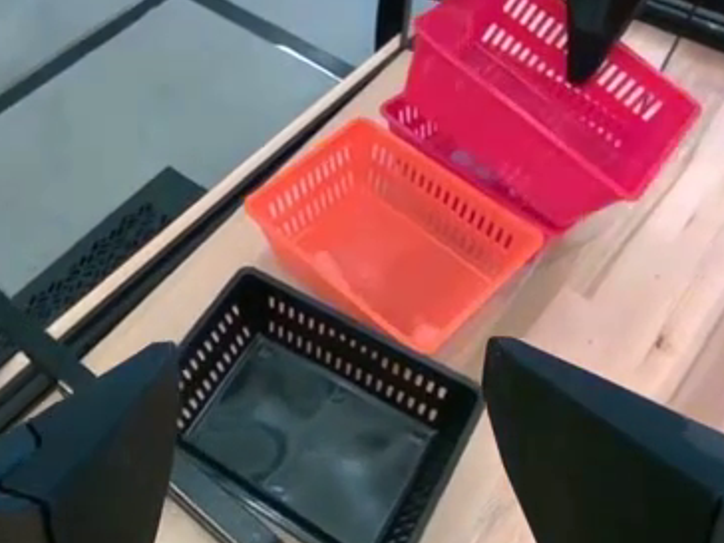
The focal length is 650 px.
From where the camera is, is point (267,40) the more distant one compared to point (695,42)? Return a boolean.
True

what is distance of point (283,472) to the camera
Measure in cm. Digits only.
38.3

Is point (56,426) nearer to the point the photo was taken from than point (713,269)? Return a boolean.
True

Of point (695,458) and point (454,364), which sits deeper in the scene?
point (454,364)

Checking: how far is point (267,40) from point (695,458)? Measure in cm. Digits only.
207.0

